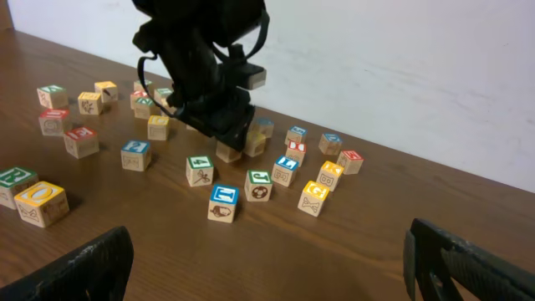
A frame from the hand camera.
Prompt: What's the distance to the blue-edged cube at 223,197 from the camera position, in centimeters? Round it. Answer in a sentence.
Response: Seen from the camera, the blue-edged cube at 223,197 lies at a depth of 32 cm.

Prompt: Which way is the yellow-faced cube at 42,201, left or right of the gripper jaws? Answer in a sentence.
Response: Relative to the end effector, the yellow-faced cube at 42,201 falls on the left.

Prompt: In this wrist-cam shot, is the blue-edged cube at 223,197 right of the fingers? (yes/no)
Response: no

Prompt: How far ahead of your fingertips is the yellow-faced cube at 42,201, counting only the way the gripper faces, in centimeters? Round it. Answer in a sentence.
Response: Along the gripper's pointing direction, the yellow-faced cube at 42,201 lies ahead of the fingertips by 14 cm.

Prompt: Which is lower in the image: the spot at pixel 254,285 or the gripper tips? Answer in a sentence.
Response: In the image, the spot at pixel 254,285 appears lower than the gripper tips.

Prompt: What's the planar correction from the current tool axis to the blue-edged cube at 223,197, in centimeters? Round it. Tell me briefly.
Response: Shift 5 cm left and 11 cm down.

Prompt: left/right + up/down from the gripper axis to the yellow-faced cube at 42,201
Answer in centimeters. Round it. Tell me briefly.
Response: The gripper should go 22 cm left and 8 cm down.

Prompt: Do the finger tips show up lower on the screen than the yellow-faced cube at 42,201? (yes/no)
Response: Yes.

